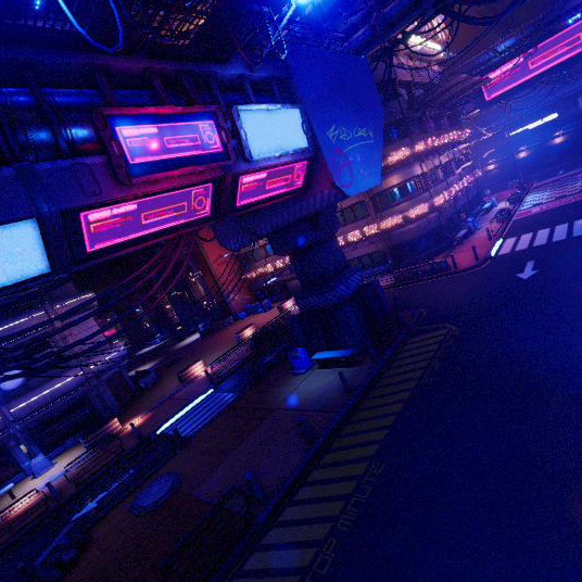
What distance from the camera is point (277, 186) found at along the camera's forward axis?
43.3 feet

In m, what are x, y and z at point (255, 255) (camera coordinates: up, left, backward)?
(4.17, 4.25, -42.64)

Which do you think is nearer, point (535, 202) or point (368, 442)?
point (368, 442)

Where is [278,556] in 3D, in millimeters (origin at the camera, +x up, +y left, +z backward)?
(-6800, 314, -8526)

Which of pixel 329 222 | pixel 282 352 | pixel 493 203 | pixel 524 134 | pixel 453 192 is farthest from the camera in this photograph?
pixel 524 134

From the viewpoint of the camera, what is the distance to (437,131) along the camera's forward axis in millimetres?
34606

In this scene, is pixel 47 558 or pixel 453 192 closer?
pixel 47 558

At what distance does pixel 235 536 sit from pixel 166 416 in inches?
524

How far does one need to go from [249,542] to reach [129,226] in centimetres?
905

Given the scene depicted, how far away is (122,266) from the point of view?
36.2 meters

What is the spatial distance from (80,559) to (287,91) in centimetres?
1844

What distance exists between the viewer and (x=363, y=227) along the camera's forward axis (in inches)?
1232

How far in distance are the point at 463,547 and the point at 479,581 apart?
700mm

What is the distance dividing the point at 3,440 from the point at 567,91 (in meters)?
78.6

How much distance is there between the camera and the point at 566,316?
1327 cm

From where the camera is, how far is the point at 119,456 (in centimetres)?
1840

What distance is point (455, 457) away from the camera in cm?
910

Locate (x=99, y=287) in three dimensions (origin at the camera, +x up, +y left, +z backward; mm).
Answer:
(270, 18526, -34096)

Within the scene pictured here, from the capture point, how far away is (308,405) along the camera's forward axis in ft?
48.8

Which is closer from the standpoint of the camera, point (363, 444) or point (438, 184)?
point (363, 444)

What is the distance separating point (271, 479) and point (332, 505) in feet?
8.56

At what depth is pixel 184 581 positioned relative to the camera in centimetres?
880

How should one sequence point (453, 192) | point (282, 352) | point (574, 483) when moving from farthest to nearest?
point (453, 192) > point (282, 352) > point (574, 483)
